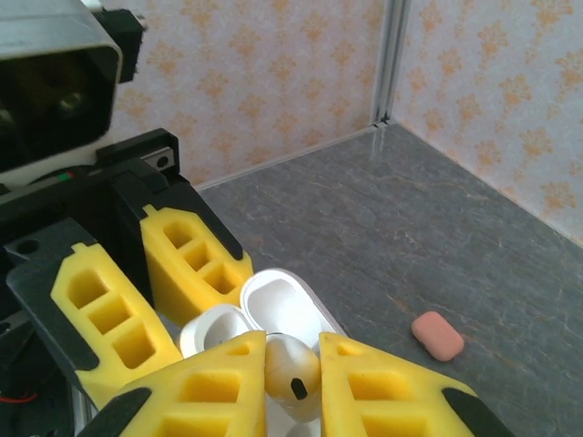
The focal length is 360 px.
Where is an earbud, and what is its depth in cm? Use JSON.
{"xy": [292, 364], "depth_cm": 8.4}
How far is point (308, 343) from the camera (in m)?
0.110
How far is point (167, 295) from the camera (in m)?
0.139
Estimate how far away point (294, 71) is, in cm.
72.0
